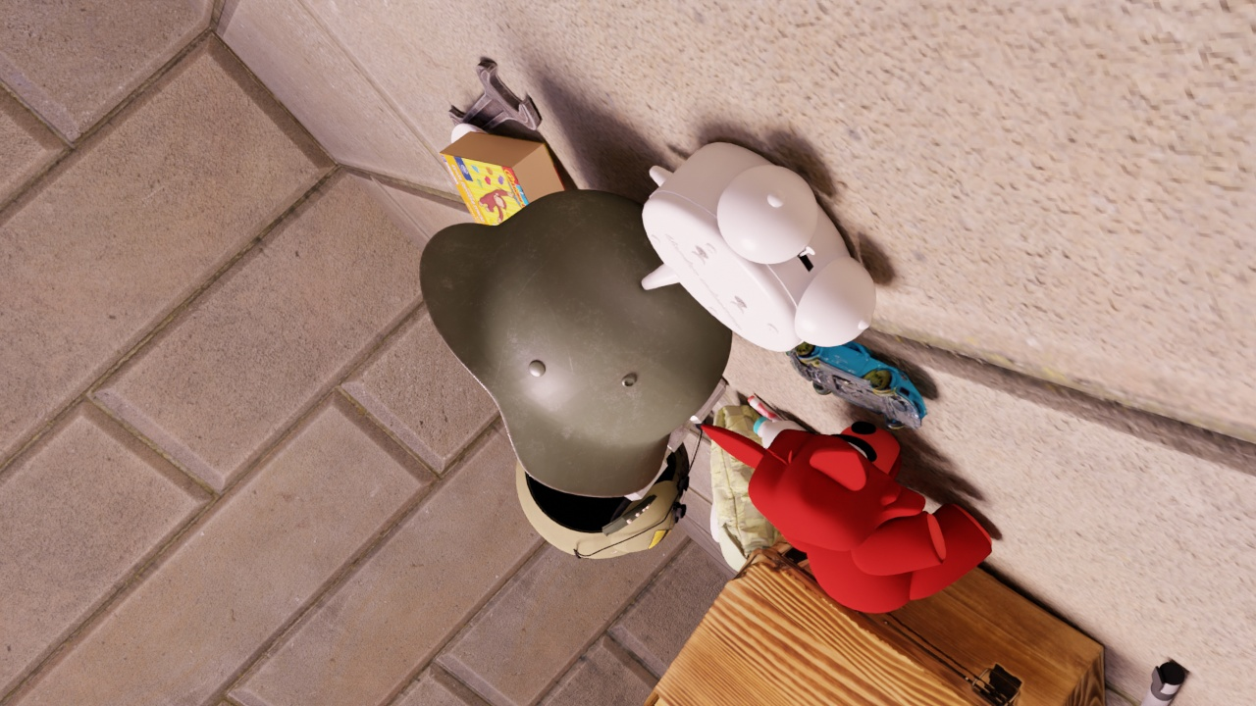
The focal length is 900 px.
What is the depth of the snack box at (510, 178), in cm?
85.2
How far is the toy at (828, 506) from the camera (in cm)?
69.2
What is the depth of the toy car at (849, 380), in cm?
59.7
